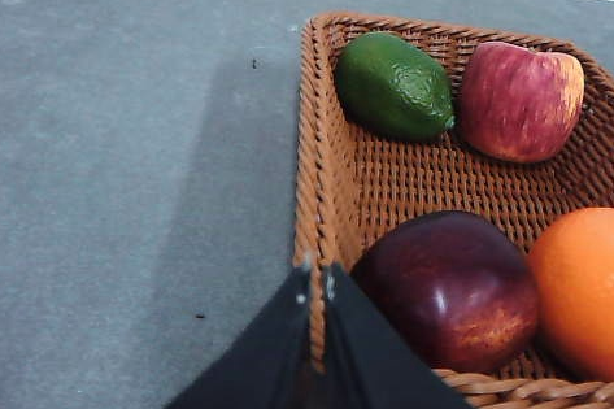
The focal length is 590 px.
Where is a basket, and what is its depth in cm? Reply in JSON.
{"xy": [362, 183], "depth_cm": 33.5}
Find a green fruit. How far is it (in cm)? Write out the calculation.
Position in the image: (391, 86)
Edge pixels: (340, 57), (452, 124)
Span in the image = √((452 − 340)² + (124 − 57)²) = 131 px
Actual span ≈ 8.0 cm
Distance from the camera = focal length × actual span / span in the image = 590 × 8.0 / 131 = 36.0 cm
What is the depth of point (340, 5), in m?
0.605
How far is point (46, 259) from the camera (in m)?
0.271
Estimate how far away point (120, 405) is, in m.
0.218
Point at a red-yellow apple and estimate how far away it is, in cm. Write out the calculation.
Position in the image: (521, 95)
Edge pixels: (460, 93), (579, 115)
Span in the image = √((579 − 460)² + (115 − 93)²) = 121 px
Actual span ≈ 6.8 cm
Distance from the camera = focal length × actual span / span in the image = 590 × 6.8 / 121 = 33.2 cm
